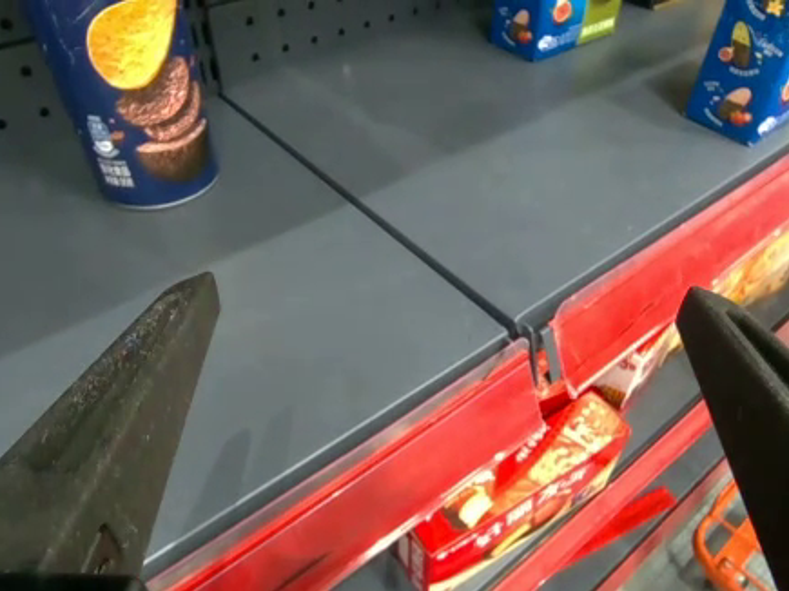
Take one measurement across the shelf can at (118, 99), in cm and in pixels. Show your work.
True span ~ 5.8 cm
Opposite edges: (68, 109), (199, 83)
Span in pixels = sqrt((199 - 68)**2 + (109 - 83)**2) = 134 px
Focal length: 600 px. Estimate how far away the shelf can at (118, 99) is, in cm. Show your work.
Distance = focal length * true span / span in pixels = 600 * 5.8 / 134 = 26.0 cm
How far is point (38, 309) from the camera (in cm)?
25.0
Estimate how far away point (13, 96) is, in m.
0.321
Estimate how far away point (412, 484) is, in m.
0.236
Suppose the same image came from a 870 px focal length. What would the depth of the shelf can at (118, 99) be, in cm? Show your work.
Distance = focal length * true span / span in pixels = 870 * 5.8 / 134 = 37.7 cm
